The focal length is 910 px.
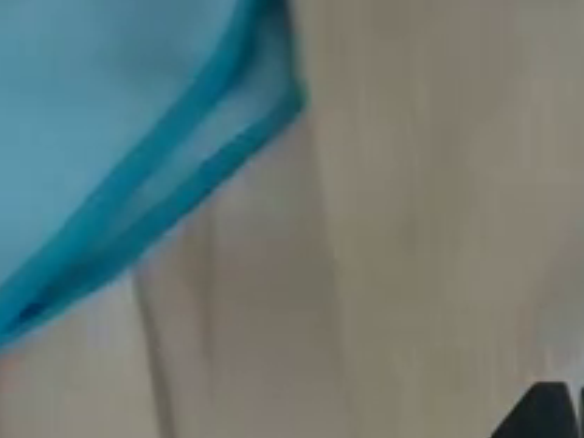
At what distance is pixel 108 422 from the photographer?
0.224m

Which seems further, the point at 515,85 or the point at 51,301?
the point at 51,301

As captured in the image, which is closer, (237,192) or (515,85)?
(515,85)

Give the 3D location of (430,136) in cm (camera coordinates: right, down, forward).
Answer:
(2.6, -1.6, 17.3)

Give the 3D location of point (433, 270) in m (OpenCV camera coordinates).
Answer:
(0.027, 0.010, 0.174)

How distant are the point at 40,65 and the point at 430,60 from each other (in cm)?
8.5

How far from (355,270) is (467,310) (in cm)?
2.3

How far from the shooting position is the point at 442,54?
172 millimetres

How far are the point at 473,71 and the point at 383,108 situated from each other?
0.018 metres

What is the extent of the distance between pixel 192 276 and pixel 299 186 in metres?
0.032

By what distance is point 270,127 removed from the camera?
0.708 feet

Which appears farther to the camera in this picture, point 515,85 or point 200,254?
point 200,254

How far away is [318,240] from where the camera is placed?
0.720ft

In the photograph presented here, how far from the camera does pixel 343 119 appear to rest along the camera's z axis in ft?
0.569

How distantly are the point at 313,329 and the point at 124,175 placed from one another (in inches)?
2.13

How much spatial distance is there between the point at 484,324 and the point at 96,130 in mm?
92

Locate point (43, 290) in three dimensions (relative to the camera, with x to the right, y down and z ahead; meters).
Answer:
(-0.051, 0.016, 0.210)

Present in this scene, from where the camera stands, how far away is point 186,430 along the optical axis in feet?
0.732

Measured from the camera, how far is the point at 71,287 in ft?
0.699

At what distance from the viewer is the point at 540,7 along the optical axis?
6.70 inches

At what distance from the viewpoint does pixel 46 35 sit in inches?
8.23
